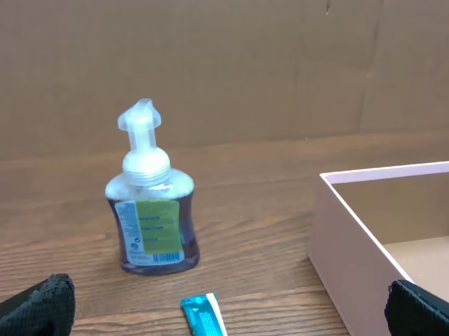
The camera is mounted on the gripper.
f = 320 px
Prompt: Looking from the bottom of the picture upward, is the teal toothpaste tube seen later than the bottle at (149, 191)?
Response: no

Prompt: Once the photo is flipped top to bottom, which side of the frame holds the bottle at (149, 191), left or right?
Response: left

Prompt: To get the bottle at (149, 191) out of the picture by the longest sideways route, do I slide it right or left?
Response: right

